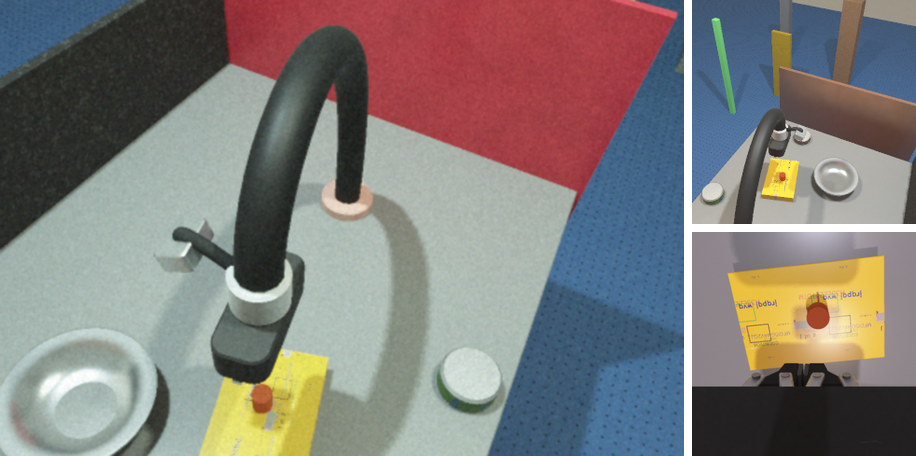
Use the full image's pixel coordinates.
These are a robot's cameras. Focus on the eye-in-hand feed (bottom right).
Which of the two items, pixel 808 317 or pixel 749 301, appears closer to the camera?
pixel 808 317

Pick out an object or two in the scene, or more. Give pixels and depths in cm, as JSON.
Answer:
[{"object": "cylinder", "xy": [818, 315], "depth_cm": 25.2}, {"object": "box", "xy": [788, 303], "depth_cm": 27.9}]

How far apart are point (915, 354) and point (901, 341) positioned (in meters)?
0.032

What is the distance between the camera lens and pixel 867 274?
0.859 feet

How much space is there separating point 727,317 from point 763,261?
9.4 cm

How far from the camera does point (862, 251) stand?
28.3 cm

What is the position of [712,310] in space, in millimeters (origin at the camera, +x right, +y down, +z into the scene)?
(-126, -46, 321)

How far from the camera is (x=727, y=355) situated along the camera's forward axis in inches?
13.52

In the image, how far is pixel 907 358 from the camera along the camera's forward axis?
1.083 feet

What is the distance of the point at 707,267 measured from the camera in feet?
0.988

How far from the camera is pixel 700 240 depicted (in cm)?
29.0

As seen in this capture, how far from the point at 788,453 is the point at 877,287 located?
25.1 cm

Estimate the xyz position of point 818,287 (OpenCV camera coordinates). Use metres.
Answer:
(0.017, -0.068, 0.270)

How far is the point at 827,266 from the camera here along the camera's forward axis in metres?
0.262

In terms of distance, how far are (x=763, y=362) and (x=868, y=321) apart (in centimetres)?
14.8

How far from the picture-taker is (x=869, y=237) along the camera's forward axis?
0.277 meters
